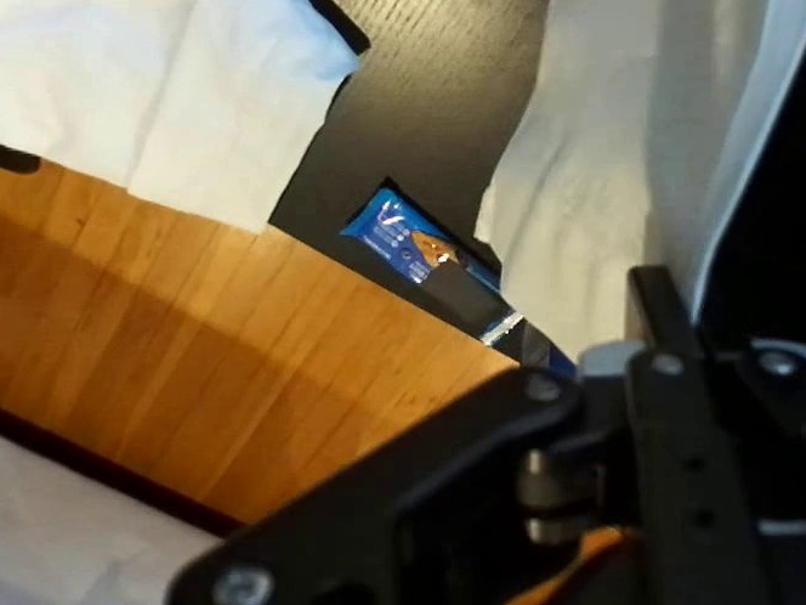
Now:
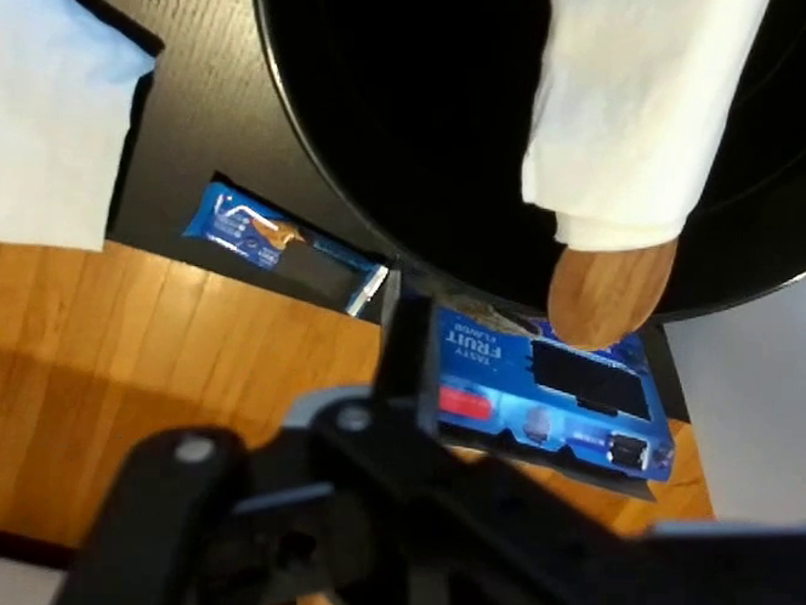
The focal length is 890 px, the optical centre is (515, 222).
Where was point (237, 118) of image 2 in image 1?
[425, 130]
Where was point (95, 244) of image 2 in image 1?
[256, 227]
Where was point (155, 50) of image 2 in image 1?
[360, 49]
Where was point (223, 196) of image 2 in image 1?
[390, 203]
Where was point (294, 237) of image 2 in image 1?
[449, 258]
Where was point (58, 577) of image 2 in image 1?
[103, 486]
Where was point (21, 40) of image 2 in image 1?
[238, 18]
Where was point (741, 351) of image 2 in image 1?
out of view
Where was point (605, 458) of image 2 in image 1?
hidden
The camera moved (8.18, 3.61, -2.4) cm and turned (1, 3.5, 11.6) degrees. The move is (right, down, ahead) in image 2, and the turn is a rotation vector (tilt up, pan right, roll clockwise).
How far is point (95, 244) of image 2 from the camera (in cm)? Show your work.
Same point in image 1: (256, 227)
Lens distortion: small
With the camera's turn undone = (256, 227) rotated by (-1, -3.5, -11.6) degrees = (204, 301)
Disparity in x = 204 - 95 = 109 px
Pixels from centre = 204 - 515 = -311 px
Depth = (focal length * move right - pixels from centre * move ahead) / disparity = (890 * 8.18 - (-311) * (-2.4)) / 109 = (7280.2 - 746.4) / 109 = 6533.8 / 109 = 59.9 cm
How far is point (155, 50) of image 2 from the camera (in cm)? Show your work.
Same point in image 1: (360, 49)
Lens distortion: small
With the camera's turn undone = (360, 49) rotated by (-1, -3.5, -11.6) degrees = (274, 103)
Disparity in x = 274 - 155 = 119 px
Pixels from centre = 274 - 515 = -241 px
Depth = (focal length * move right - pixels from centre * move ahead) / disparity = (890 * 8.18 - (-241) * (-2.4)) / 119 = (7280.2 - 578.4) / 119 = 6701.8 / 119 = 56.3 cm
